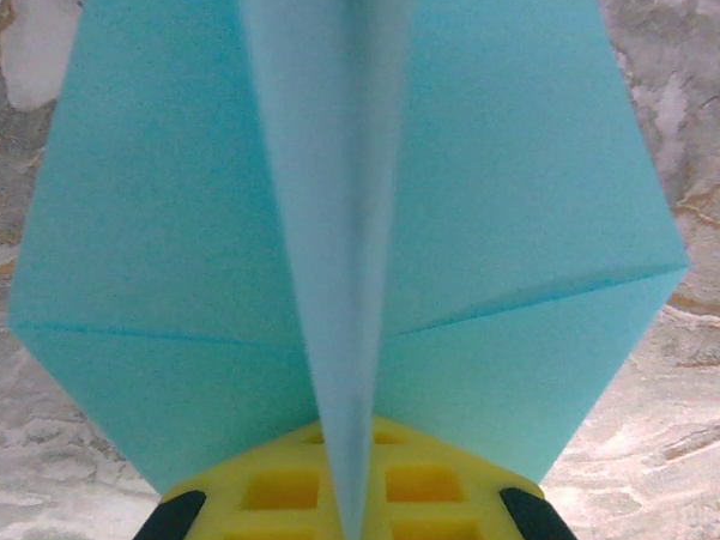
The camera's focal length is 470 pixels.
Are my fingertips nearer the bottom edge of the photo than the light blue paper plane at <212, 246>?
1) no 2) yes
2) yes

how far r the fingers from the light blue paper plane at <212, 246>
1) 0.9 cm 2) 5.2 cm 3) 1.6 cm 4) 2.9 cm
2) 5.2 cm

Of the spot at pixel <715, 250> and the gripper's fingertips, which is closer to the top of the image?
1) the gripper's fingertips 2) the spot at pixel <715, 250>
2) the spot at pixel <715, 250>

